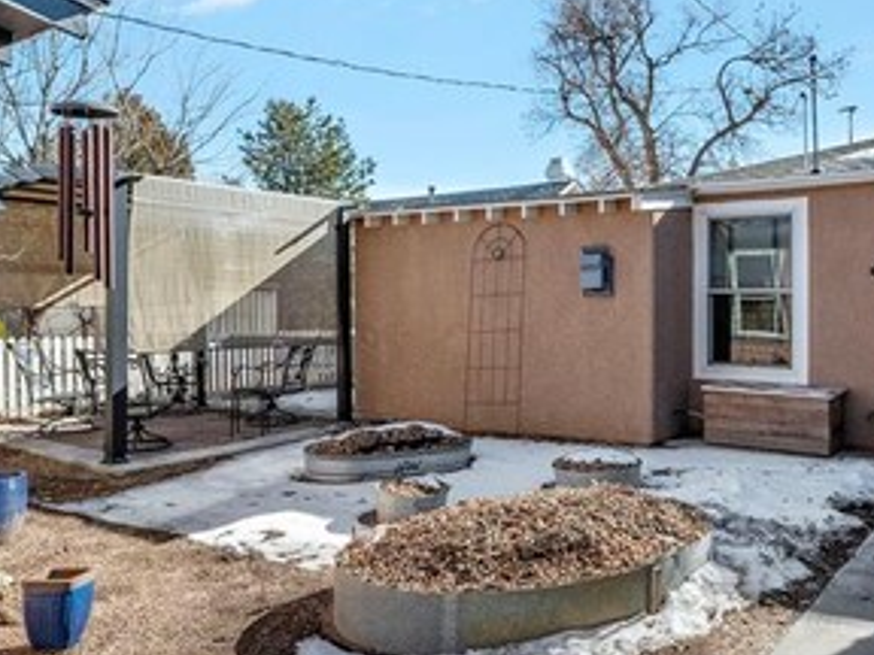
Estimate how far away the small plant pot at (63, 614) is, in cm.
368.8
